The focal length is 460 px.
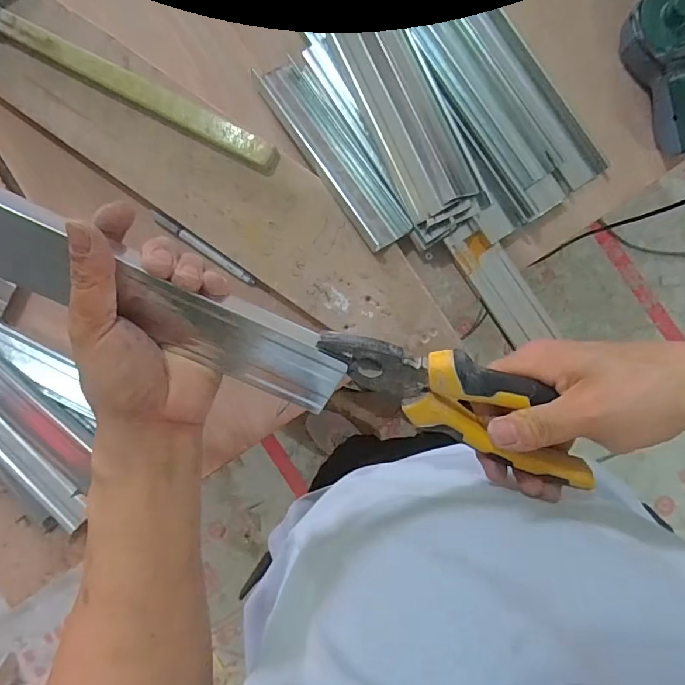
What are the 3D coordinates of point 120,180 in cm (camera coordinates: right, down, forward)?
(-24.8, -18.1, 51.8)

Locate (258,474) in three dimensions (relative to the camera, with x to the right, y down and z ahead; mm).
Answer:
(-231, 362, 1277)

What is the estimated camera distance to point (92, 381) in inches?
9.95

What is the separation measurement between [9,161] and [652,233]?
1364 mm

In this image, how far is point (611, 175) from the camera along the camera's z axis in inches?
19.59

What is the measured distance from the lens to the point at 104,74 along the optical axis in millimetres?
498

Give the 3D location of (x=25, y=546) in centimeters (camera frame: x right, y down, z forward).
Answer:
(-38.2, 24.6, 55.9)

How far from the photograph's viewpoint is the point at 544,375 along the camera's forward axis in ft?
0.887

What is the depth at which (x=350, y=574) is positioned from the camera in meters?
0.277

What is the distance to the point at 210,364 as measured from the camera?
0.291 m

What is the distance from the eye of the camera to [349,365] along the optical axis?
279mm

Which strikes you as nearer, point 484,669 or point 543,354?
point 484,669

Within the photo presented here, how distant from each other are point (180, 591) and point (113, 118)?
48.4cm

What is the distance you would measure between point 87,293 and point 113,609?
0.178 m

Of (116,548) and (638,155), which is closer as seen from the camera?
(116,548)

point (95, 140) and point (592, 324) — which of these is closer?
point (95, 140)

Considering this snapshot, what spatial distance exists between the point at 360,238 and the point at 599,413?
31.4 centimetres

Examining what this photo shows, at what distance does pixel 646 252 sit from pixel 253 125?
108.7 cm

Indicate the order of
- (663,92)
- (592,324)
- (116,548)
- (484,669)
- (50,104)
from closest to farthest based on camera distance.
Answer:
1. (484,669)
2. (116,548)
3. (663,92)
4. (50,104)
5. (592,324)

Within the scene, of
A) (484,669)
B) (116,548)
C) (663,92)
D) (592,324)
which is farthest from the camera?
(592,324)

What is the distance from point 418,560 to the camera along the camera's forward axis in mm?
253

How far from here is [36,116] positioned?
0.519 metres

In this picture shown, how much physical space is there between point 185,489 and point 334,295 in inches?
10.66
